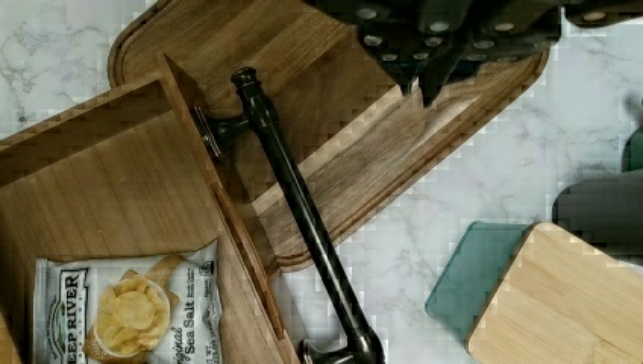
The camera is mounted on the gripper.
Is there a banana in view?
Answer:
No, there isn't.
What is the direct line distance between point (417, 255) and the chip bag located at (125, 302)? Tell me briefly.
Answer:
Looks like 28.6cm.
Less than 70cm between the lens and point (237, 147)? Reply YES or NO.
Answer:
YES.
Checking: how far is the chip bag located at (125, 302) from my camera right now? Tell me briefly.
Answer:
About 42.0cm.
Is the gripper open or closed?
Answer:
The gripper looks closed or nearly closed, with its fingertips close together.
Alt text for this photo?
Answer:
A robot gripper above a marble surface with wooden boards and an open wooden drawer holding a bag of chips.
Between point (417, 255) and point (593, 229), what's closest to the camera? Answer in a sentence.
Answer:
Point (593, 229) is nearer.
